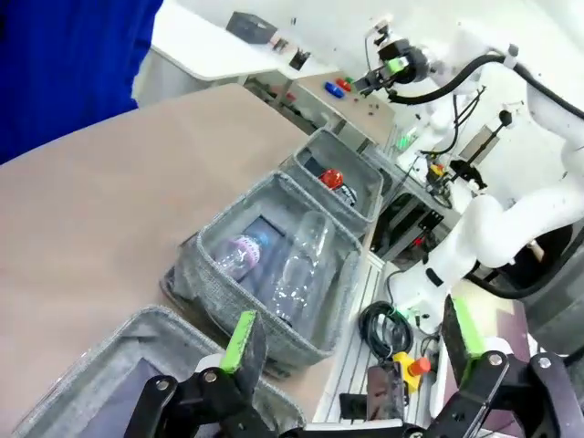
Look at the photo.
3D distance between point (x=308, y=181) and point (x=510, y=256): 49.8 cm
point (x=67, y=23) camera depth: 34.6 cm
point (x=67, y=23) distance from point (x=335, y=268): 61.2 cm
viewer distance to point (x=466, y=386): 8.0 cm
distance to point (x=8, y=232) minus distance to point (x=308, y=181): -31.7 cm
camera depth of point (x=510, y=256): 64.6 cm
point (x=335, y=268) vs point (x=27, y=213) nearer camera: Point (x=27, y=213)
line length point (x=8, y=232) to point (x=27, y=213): 4.2 cm
